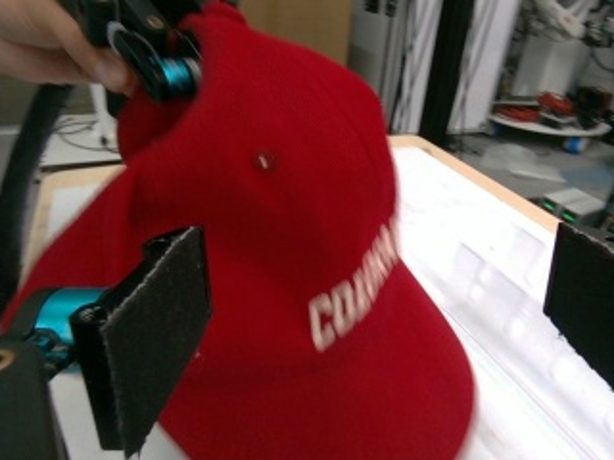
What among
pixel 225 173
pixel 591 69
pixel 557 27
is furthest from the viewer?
pixel 591 69

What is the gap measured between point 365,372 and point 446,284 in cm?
22.2

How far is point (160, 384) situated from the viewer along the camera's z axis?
7.4 cm

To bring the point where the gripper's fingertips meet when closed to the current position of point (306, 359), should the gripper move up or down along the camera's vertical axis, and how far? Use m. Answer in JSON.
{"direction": "down", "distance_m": 0.044}

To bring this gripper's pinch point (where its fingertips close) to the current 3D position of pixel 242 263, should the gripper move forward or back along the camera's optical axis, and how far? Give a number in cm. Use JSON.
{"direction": "forward", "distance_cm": 4.3}

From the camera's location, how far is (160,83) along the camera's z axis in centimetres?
15.7

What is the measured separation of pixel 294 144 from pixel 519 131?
10.681 ft

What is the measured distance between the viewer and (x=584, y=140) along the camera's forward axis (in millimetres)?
2711

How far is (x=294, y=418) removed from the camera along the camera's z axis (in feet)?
0.537

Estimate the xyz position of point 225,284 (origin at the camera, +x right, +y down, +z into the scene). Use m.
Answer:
(-0.029, 0.020, 0.153)

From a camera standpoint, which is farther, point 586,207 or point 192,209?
point 586,207

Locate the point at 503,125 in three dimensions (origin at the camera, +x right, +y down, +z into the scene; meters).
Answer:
(1.387, -0.738, 2.847)

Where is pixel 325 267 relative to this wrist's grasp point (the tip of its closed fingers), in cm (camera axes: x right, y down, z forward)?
(-0.9, 0.8, 4.6)

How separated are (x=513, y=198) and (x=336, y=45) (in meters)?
1.622

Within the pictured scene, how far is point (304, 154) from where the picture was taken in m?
0.150

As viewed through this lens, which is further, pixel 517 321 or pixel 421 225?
pixel 421 225

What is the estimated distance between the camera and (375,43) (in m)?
2.199

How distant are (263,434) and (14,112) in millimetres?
2715

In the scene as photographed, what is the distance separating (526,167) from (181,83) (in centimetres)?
260.3

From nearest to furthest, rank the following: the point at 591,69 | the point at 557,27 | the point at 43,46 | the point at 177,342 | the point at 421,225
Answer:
the point at 177,342 → the point at 43,46 → the point at 421,225 → the point at 557,27 → the point at 591,69

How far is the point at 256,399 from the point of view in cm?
15.9

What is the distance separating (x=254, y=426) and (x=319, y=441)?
0.028 meters

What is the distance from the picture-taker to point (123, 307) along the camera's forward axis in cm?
6.2

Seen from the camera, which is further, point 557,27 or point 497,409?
point 557,27

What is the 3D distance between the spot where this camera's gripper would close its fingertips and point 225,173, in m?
0.061

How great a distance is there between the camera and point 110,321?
6.0 centimetres

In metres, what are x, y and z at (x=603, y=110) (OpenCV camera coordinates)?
(2.147, -0.871, 2.867)
